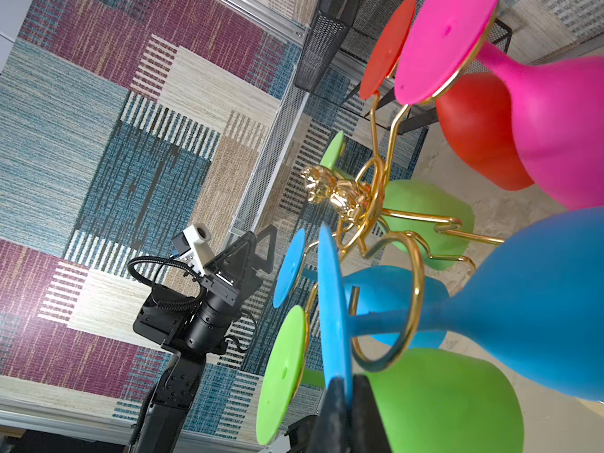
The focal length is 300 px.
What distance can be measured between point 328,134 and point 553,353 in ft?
2.62

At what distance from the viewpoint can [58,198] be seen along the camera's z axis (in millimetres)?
779

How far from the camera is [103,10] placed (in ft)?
2.47

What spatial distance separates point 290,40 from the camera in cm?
79.9

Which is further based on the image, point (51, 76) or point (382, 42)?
point (51, 76)

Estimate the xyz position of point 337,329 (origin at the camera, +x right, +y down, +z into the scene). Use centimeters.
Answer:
(1.1, 2.9, 9.2)

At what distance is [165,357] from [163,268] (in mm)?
217

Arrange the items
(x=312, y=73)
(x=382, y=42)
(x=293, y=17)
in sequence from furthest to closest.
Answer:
(x=293, y=17) > (x=312, y=73) > (x=382, y=42)

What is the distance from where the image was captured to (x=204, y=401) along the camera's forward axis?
0.87m

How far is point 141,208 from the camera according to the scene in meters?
0.80

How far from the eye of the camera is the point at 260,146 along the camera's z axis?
2.707 ft

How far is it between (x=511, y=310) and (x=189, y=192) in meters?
0.80

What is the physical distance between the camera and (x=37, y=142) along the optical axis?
2.502ft

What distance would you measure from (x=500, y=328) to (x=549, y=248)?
36 millimetres

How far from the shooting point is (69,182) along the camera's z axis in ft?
2.56

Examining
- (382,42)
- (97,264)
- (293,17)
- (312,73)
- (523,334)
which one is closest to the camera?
(523,334)

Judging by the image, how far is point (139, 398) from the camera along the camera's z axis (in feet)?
2.77

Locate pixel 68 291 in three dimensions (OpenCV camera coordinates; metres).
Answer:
(-0.530, 0.141, 0.801)

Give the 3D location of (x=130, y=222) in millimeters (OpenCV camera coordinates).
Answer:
(-402, -9, 803)

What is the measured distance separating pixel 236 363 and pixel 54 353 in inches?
16.05

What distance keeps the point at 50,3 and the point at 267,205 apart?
60.6 centimetres

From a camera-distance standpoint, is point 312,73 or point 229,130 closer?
point 312,73

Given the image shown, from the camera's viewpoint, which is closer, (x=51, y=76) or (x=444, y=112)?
(x=444, y=112)
